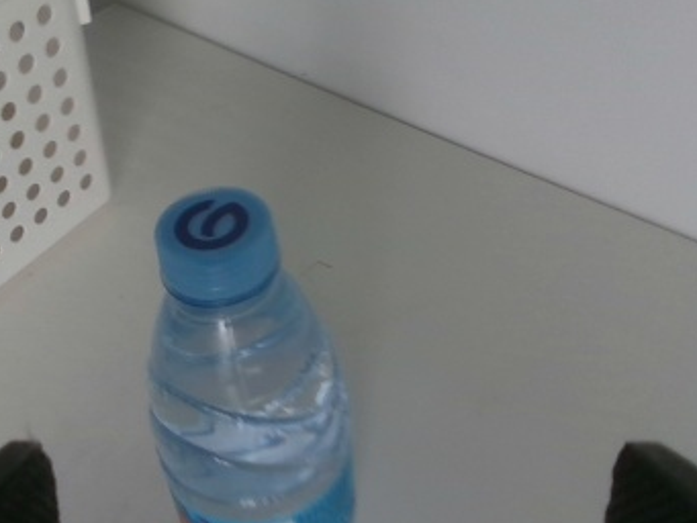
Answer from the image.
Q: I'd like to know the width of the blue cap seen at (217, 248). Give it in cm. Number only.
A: 3.0
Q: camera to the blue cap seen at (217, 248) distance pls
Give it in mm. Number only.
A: 231
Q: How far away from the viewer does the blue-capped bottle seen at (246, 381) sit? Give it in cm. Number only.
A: 25.0
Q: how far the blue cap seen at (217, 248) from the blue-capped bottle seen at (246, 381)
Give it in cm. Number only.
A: 4.1
